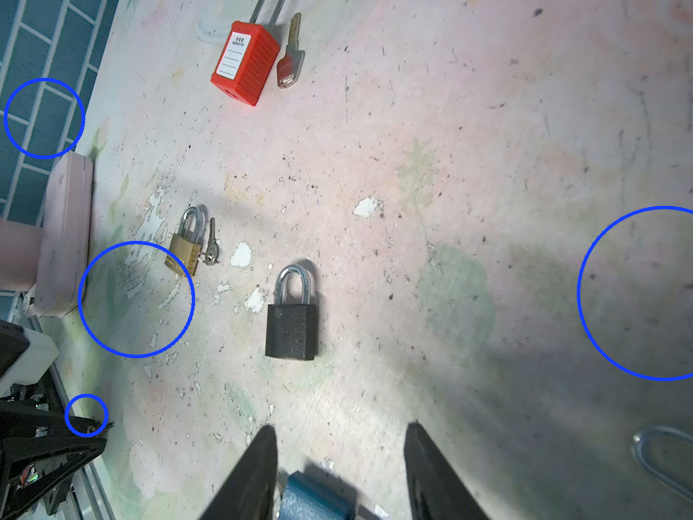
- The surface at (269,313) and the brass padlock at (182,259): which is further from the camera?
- the brass padlock at (182,259)
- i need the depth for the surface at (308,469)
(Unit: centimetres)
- 15.2 cm
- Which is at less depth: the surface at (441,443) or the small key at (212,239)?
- the surface at (441,443)
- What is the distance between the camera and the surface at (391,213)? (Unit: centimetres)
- 15.2 cm
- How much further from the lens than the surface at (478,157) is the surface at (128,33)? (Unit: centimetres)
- 28.0 cm
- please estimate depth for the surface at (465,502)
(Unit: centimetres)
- 6.3 cm
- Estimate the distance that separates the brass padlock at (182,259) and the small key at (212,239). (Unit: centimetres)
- 3.0 cm
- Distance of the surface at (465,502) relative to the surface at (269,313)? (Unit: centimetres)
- 13.0 cm
